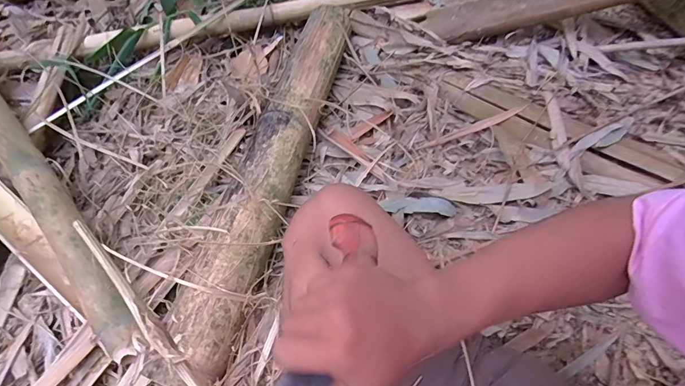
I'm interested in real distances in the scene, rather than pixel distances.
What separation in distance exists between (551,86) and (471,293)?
656mm

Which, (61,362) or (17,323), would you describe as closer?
(61,362)

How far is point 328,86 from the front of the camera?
0.88 m

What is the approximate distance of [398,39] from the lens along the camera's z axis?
94.0 centimetres

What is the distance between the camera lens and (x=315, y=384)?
0.857 feet

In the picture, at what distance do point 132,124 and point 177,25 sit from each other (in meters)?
0.27

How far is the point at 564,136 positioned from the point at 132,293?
76.3 centimetres

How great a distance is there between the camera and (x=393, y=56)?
0.93 m

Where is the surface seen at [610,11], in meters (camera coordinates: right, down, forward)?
(0.557, -0.380, 0.884)

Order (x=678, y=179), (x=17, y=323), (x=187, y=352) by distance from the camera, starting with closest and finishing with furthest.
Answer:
(x=187, y=352), (x=17, y=323), (x=678, y=179)

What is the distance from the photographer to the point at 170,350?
0.858 ft

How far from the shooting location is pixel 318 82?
82.5cm

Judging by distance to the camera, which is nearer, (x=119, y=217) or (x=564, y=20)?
(x=119, y=217)

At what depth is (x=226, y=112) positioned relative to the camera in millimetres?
865

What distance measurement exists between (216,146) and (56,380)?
1.632 ft

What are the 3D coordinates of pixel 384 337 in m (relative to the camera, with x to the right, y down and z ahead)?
(0.027, 0.099, 0.260)

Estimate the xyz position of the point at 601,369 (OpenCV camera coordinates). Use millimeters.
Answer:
(349, 241, 543)

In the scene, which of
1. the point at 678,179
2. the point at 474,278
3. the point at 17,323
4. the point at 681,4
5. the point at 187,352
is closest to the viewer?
the point at 474,278

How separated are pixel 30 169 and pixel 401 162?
68.5cm

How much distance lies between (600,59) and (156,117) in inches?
37.97

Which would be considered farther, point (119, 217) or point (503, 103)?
point (503, 103)

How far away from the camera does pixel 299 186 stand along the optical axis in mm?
813

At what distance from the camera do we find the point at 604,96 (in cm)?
79.7
